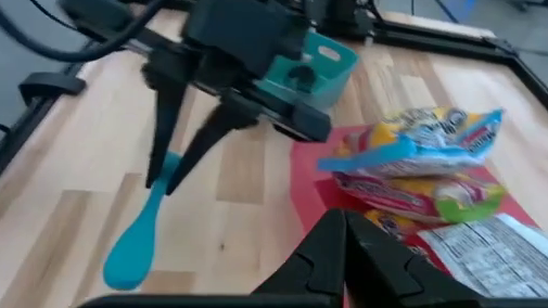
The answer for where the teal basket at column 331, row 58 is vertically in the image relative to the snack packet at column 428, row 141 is up.
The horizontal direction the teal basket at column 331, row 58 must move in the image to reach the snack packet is right.
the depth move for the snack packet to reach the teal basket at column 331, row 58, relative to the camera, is farther
